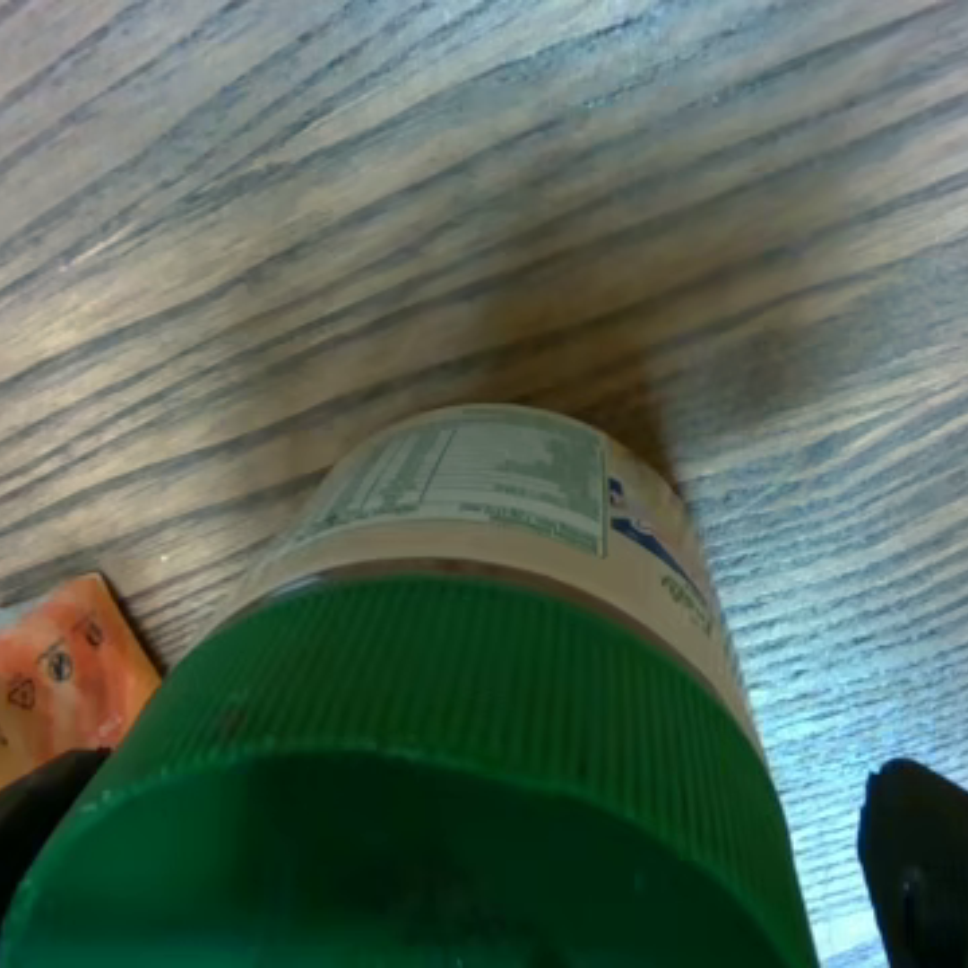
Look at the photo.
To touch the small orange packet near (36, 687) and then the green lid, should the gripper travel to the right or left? right
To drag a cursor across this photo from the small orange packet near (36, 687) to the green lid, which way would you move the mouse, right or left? right
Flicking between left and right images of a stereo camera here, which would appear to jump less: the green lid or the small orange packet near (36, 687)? the small orange packet
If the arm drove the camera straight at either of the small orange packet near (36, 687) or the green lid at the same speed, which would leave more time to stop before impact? the small orange packet
